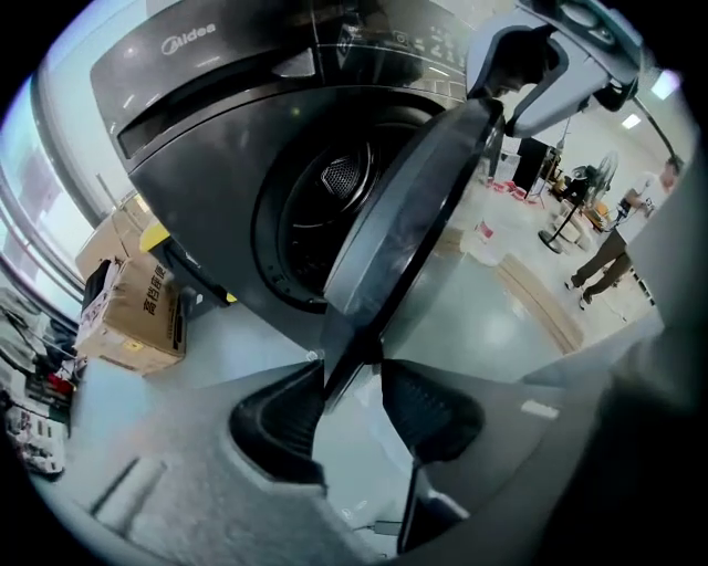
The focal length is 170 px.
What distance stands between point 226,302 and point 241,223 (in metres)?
0.847

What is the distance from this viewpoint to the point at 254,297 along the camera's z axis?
0.910 ft

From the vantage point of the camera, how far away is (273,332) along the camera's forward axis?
2.379 ft

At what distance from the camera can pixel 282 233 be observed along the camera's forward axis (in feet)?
0.746

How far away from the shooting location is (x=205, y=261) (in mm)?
186

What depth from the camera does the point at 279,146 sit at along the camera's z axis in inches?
5.33

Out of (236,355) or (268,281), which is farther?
(236,355)

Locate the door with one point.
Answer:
(409, 220)

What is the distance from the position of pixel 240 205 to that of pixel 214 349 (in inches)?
34.41

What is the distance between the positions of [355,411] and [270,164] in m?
0.744

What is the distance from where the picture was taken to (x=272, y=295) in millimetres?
291

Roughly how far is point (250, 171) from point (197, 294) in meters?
1.133

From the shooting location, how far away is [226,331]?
0.726 m

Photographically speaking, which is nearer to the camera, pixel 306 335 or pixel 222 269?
pixel 222 269

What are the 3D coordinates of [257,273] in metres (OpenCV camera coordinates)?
(-0.147, -0.011, 0.240)

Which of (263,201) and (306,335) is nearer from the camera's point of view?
(263,201)

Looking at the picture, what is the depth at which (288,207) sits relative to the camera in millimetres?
201

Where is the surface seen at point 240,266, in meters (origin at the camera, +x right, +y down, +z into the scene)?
(-0.162, -0.021, 0.218)
